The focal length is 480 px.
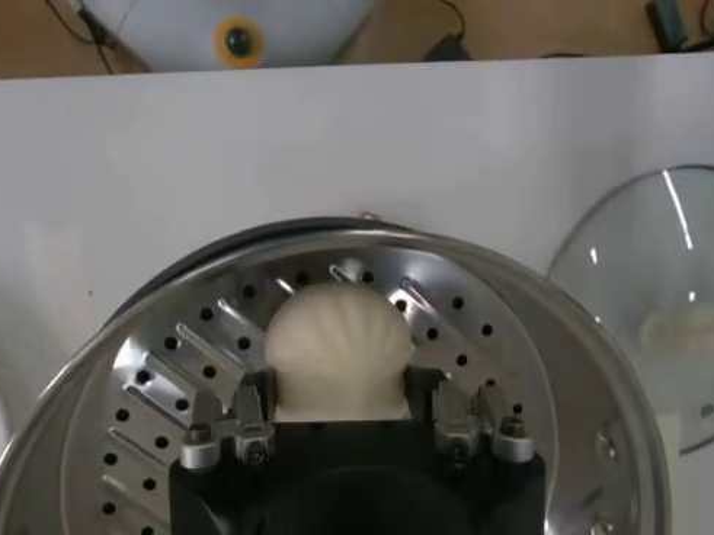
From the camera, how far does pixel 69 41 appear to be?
38.07 inches

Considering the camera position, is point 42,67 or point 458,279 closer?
point 458,279

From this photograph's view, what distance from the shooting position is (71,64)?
0.97 meters

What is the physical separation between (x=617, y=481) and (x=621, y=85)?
0.35 meters

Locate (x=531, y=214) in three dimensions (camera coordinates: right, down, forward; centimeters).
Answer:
(15.6, -4.8, 44.0)

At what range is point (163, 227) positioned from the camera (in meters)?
0.37

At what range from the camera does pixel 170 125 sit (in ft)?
1.19

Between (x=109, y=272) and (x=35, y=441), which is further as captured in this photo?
(x=109, y=272)

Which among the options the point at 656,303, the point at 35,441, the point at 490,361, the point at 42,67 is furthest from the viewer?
the point at 42,67

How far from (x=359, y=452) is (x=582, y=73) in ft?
1.35

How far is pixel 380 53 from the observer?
1111mm

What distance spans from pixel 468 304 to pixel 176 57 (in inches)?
30.28

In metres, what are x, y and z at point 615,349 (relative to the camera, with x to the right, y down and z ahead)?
(0.112, 0.036, 0.212)

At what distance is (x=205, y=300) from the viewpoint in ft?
0.78

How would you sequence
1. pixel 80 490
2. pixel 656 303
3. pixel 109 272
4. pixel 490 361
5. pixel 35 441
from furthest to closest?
pixel 656 303 → pixel 109 272 → pixel 490 361 → pixel 80 490 → pixel 35 441

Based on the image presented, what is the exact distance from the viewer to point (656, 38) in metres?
1.27

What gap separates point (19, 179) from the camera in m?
0.34

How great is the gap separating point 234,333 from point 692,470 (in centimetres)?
53.6

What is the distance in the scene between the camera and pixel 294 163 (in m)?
0.39

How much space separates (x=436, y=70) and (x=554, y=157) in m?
0.13

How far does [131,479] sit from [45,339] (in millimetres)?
179

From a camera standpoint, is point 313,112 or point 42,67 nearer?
point 313,112

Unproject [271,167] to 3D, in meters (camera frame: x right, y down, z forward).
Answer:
(-0.069, -0.080, 0.383)
